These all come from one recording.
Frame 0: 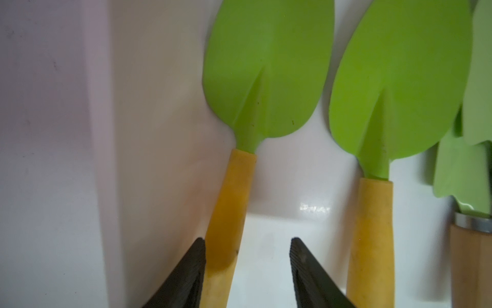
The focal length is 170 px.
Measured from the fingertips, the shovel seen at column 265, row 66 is 9.7 centimetres away.
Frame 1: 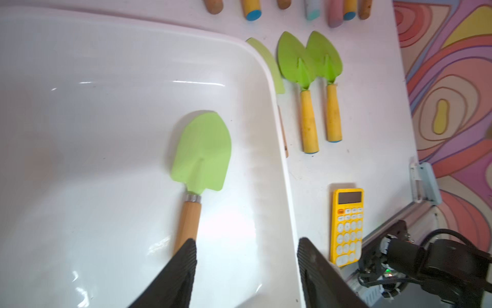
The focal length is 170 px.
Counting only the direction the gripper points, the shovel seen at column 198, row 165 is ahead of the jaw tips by 12.3 centimetres.
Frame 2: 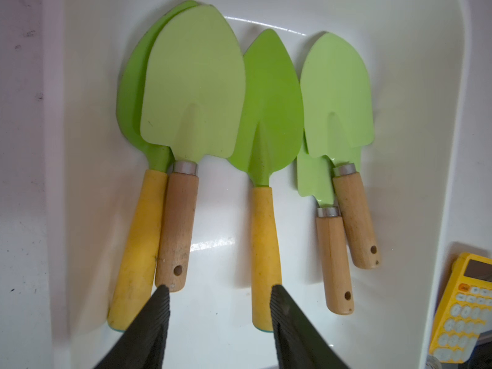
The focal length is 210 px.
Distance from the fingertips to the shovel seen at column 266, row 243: 7.5 centimetres.
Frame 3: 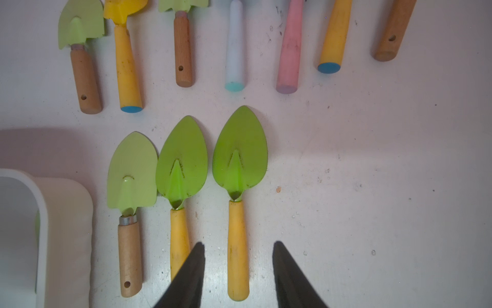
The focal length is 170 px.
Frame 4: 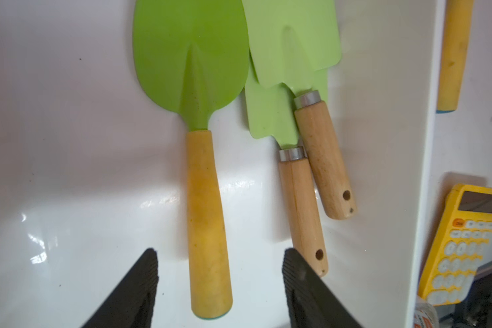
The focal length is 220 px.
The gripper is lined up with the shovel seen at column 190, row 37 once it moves 1.8 centimetres to the left and 7.8 centimetres up.
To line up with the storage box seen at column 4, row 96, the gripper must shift left.
